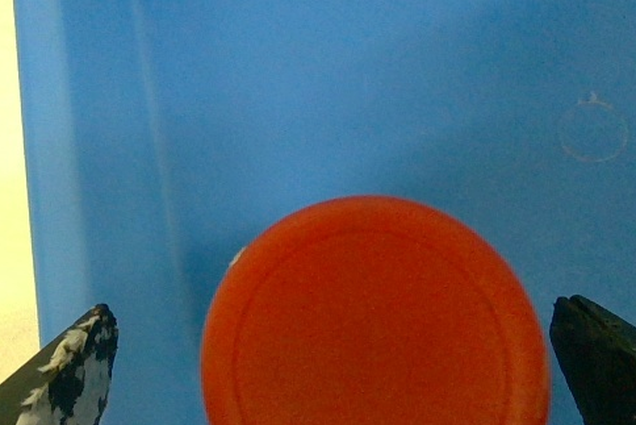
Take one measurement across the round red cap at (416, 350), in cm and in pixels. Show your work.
Actual size ≈ 3.9 cm
Edge pixels: (203, 350), (545, 350)
Size in the image = 545 - 203 = 342 px
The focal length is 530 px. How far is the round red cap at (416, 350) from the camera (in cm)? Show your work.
Distance = focal length × actual size / size in the image = 530 × 3.9 / 342 = 6.0 cm
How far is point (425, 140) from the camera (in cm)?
13.6
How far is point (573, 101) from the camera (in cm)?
13.2
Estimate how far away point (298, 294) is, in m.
0.06
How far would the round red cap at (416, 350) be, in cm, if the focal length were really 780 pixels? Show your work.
Distance = focal length × actual size / size in the image = 780 × 3.9 / 342 = 8.9 cm
